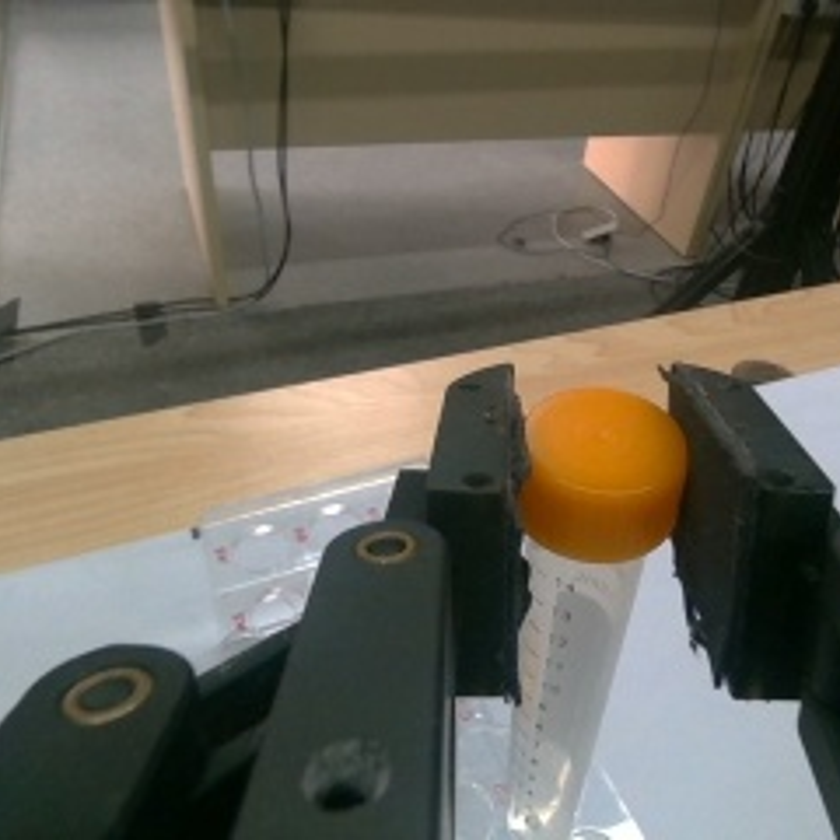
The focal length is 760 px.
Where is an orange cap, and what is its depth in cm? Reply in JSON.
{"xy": [603, 484], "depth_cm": 9.5}
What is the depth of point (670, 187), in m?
2.01
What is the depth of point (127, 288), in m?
1.57
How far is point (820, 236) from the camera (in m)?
1.53
